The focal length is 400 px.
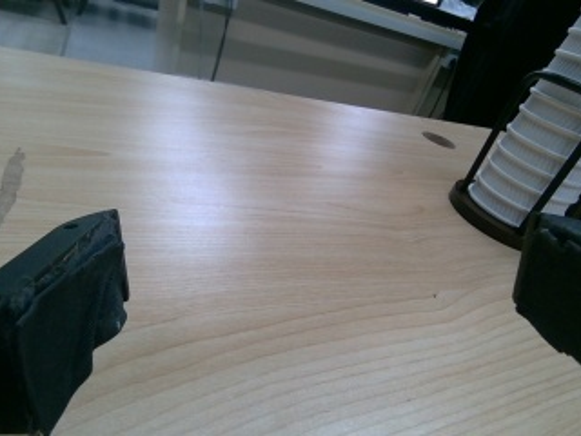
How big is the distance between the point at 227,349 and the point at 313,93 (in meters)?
1.69

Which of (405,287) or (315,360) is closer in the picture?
(315,360)

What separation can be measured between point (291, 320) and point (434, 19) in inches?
64.98

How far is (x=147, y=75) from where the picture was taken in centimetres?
41.4

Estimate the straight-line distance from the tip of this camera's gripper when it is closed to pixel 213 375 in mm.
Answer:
86

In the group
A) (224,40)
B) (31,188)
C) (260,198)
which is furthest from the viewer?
(224,40)

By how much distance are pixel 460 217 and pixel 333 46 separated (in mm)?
1468

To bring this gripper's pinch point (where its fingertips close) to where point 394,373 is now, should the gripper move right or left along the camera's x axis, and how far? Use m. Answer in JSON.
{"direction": "right", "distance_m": 0.043}

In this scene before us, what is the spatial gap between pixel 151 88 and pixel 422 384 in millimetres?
352

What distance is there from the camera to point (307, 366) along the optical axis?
0.580 feet

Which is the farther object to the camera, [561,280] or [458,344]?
[458,344]

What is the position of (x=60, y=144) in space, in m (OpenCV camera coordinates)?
(-0.155, -0.050, 0.260)

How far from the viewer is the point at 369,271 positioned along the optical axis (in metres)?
0.25

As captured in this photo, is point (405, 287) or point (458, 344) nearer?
point (458, 344)

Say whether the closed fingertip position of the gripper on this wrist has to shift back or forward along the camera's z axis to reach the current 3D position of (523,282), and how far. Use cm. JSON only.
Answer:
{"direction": "back", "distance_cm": 2.3}

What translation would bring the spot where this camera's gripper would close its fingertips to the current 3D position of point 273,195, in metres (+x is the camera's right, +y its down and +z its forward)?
(-0.020, -0.019, 0.178)

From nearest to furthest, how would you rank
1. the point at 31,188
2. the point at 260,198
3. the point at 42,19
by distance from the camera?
the point at 31,188 → the point at 260,198 → the point at 42,19

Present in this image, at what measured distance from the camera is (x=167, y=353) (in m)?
0.16

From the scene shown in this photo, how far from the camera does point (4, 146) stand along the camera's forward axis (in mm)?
241

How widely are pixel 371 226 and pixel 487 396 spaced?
0.14m

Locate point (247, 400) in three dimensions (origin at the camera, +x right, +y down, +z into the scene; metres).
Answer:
(-0.017, 0.072, 0.154)

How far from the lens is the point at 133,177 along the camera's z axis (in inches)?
10.03

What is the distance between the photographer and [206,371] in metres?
0.16

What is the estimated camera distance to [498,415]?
0.610ft

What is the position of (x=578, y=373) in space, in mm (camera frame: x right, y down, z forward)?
(164, 89, 228)

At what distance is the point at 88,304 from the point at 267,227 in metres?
0.18

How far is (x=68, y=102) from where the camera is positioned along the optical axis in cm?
31.2
